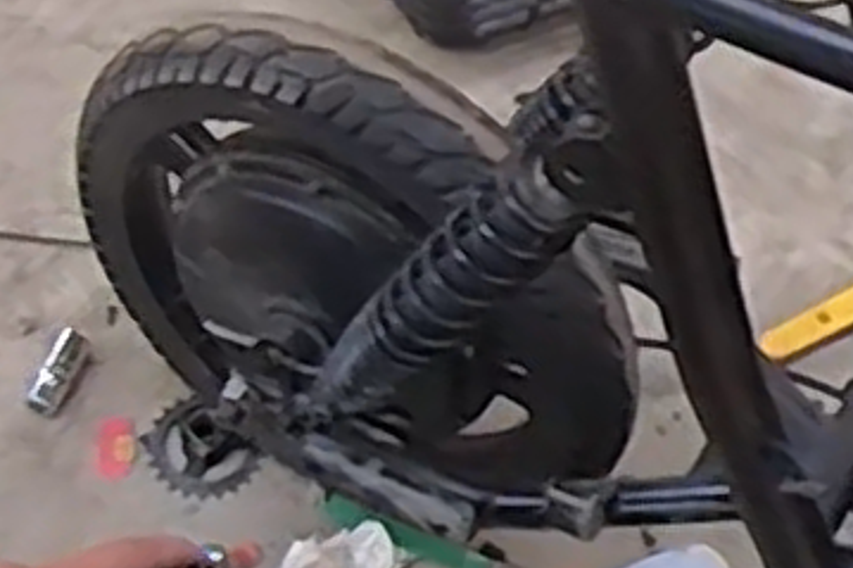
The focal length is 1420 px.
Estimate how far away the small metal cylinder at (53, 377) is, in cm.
109.0
